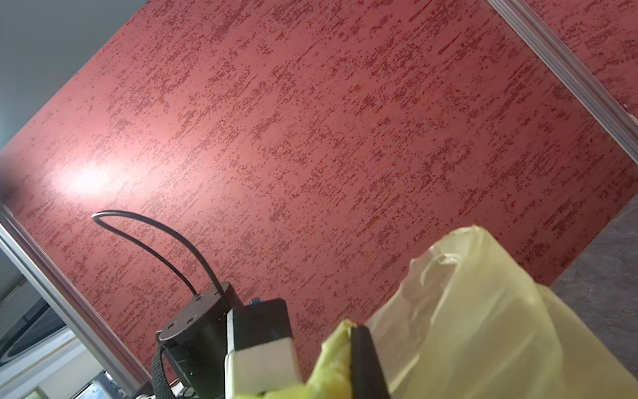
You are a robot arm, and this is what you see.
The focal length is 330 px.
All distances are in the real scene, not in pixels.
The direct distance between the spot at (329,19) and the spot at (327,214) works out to 371 millimetres.
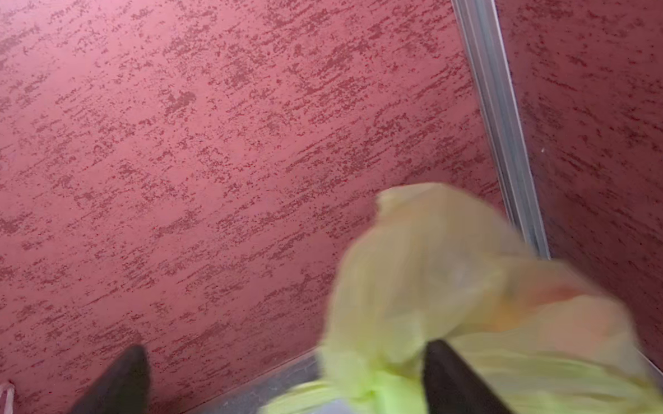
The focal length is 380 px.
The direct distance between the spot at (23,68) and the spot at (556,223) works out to 716 millimetres.
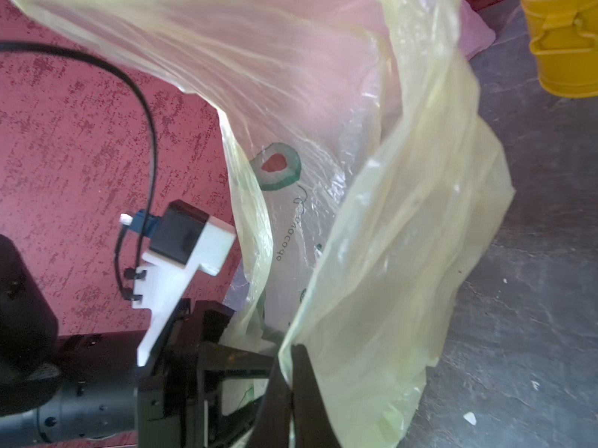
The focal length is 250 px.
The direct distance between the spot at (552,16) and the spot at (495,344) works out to 260 millimetres.
